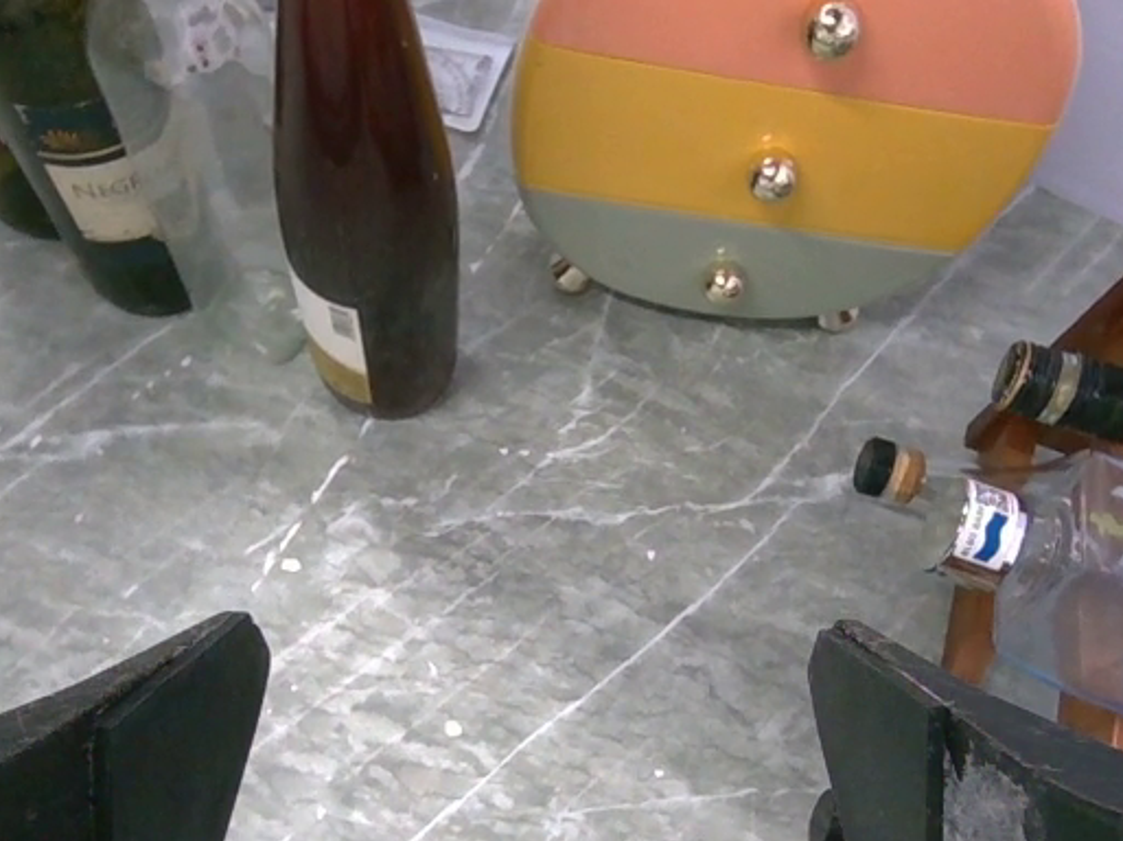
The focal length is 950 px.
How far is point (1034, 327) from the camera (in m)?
0.569
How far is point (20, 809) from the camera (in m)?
0.085
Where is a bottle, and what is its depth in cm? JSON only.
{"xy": [360, 132], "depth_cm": 32.9}
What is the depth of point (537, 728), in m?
0.446
